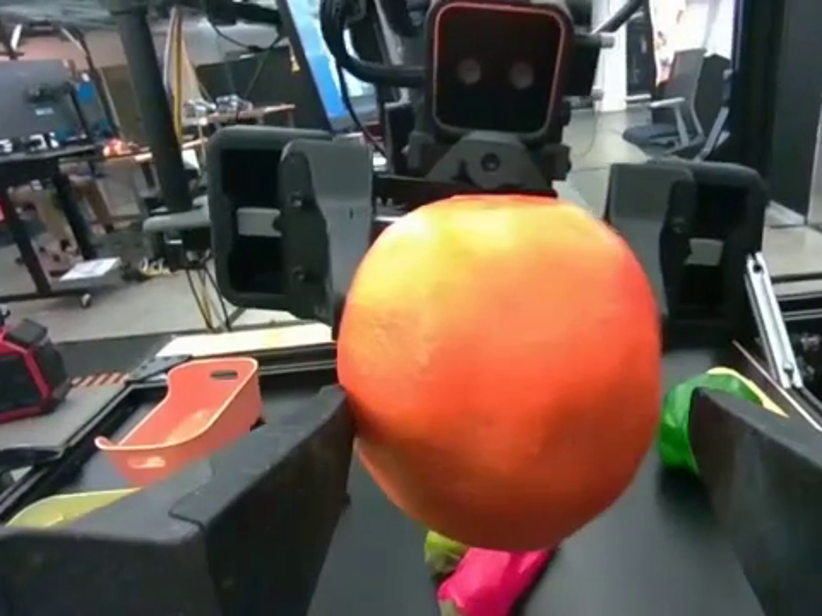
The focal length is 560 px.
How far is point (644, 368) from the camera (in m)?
0.105
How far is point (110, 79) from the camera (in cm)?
454.9
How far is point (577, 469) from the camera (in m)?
0.101
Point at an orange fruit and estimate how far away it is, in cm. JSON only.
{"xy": [497, 341], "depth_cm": 9.4}
